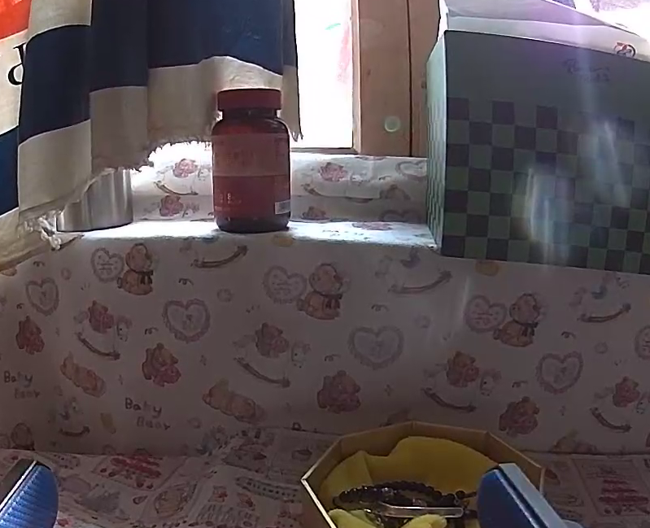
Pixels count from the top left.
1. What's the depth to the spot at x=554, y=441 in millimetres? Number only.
329
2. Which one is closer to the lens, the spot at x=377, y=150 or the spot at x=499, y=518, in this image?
spot at x=499, y=518
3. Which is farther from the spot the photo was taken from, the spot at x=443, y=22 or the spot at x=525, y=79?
spot at x=443, y=22
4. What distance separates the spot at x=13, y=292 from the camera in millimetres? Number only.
357
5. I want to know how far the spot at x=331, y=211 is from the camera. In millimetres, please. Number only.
418
